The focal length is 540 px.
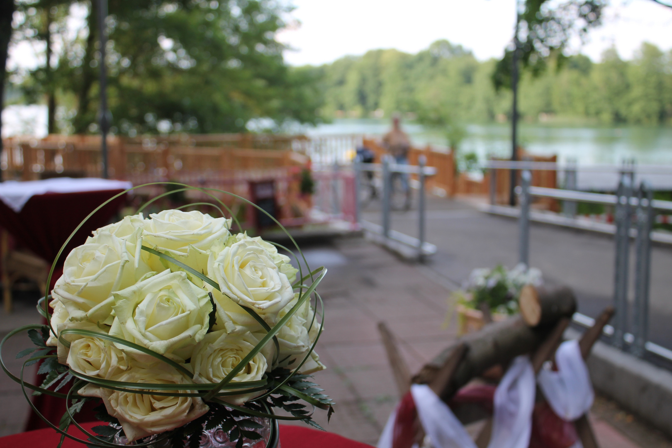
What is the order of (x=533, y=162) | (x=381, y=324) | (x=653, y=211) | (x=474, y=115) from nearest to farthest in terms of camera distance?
(x=381, y=324) → (x=653, y=211) → (x=533, y=162) → (x=474, y=115)

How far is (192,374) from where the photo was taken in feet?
2.30

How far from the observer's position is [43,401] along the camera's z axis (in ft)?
7.80

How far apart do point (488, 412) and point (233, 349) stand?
210 cm

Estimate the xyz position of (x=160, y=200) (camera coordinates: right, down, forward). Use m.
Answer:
(-2.17, -0.29, 6.70)

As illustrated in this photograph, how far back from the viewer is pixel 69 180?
4094 millimetres

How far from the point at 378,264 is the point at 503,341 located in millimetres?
4305

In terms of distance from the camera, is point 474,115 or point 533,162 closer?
point 533,162

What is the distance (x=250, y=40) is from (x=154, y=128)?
495 cm

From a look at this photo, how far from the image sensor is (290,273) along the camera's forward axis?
867 mm

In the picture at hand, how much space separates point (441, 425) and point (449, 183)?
35.0 ft

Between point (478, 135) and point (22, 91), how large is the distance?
1262cm

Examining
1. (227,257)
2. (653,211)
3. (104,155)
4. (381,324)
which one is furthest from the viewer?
(104,155)

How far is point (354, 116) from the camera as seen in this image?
26953mm

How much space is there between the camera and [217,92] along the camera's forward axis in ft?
50.9

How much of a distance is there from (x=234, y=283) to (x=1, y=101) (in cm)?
761

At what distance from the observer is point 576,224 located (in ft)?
14.5

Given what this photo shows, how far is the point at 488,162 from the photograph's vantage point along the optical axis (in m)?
8.90

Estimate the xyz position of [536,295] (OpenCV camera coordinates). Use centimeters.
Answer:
(93, 33, 252)

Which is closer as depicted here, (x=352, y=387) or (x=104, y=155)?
(x=352, y=387)

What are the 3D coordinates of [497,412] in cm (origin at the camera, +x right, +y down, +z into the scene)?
(69, 80, 231)

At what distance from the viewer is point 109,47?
14758 millimetres

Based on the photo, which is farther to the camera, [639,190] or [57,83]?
[57,83]
